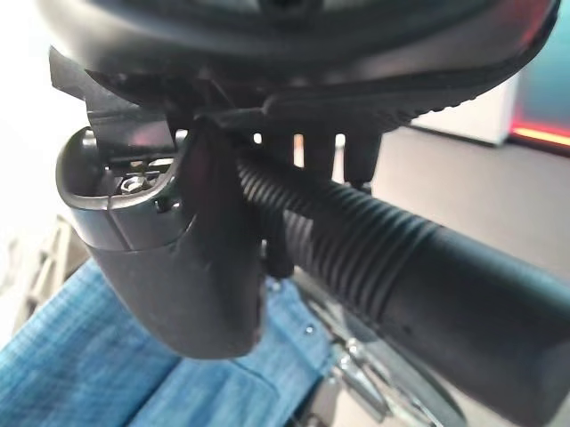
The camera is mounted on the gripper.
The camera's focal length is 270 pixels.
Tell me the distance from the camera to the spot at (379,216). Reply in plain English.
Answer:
2.7in or so.
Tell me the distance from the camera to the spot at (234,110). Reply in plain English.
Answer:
2.8in or so.
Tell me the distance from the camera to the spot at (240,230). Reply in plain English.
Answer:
3.2in or so.
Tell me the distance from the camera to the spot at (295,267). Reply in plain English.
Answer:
3.4in or so.
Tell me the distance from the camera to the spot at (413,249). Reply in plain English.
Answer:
2.4in or so.
